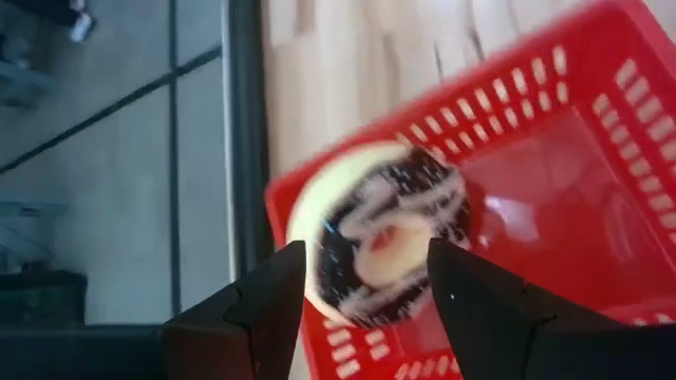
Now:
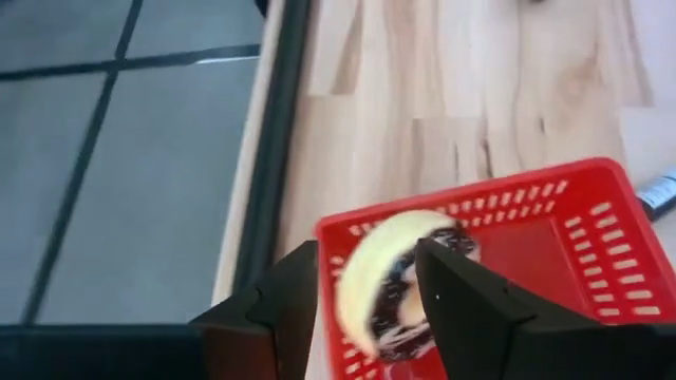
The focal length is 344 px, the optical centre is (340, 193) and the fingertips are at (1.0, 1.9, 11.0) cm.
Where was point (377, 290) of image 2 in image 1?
[316, 258]
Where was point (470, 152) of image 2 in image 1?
[455, 50]
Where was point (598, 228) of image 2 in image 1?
[631, 104]
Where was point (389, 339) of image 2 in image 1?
[355, 305]
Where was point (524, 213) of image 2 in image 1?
[531, 111]
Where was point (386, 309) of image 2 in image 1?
[336, 275]
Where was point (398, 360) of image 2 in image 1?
[384, 325]
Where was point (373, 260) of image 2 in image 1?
[305, 223]
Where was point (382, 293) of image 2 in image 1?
[324, 261]
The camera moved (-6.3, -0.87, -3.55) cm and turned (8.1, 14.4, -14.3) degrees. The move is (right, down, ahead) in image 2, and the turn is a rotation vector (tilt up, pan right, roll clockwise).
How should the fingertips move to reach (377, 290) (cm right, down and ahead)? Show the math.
In image 1: (316, 258)
Lens distortion: small
Corrected for the turn = (316, 258) rotated by (-8.1, -14.4, 14.3) degrees = (200, 295)
Disparity in x = 200 − 377 = -177 px
Pixels from centre = 200 − 340 = -140 px
Depth = (focal length × move right − pixels from centre × move ahead) ÷ disparity = (344 × (-6.3) − (-140) × (-3.55)) ÷ (-177) = (-2167.2 − 497) ÷ (-177) = -2664.2 ÷ (-177) = 15.1 cm
Right of the camera = (x − centre x) × depth ÷ focal length = (377 − 340) × 15.1 ÷ 344 = 1.6 cm
Down from the camera = (y − centre y) × depth ÷ focal length = (290 − 193) × 15.1 ÷ 344 = 4.3 cm
Offset = (right, down, depth) − fingertips = (1.6, 4.3, 15.1) − (1.0, 1.9, 11.0) = (0.6, 2.4, 4.1) cm
Between the fingers? no
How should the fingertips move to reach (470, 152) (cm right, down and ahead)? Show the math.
In image 1: (455, 50)
Lens distortion: small
Corrected for the turn = (455, 50) rotated by (-8.1, -14.4, 14.3) degrees = (385, 129)
Disparity in x = 385 − 470 = -85 px
Pixels from centre = 385 − 340 = 45 px
Depth = (focal length × move right − pixels from centre × move ahead) ÷ disparity = (344 × (-6.3) − 45 × (-3.55)) ÷ (-85) = (-2167.2 − (-159.75)) ÷ (-85) = -2007.45 ÷ (-85) = 23.6 cm
Right of the camera = (x − centre x) × depth ÷ focal length = (470 − 340) × 23.6 ÷ 344 = 8.9 cm
Down from the camera = (y − centre y) × depth ÷ focal length = (152 − 193) × 23.6 ÷ 344 = -2.8 cm
Offset = (right, down, depth) − fingertips = (8.9, -2.8, 23.6) − (1.0, 1.9, 11.0) = (7.9, -4.7, 12.6) cm
Between the fingers? no
